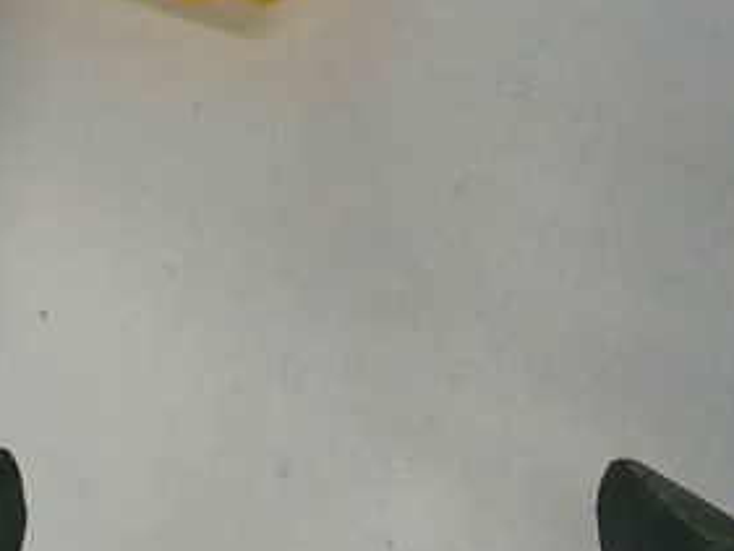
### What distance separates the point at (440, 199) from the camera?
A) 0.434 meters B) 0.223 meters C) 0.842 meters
A

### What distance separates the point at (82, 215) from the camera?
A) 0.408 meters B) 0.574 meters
B

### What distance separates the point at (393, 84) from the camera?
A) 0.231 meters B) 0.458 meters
B

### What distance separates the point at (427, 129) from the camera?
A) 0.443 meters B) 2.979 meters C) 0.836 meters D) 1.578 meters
A

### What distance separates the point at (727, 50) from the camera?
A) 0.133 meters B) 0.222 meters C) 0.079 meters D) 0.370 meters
D

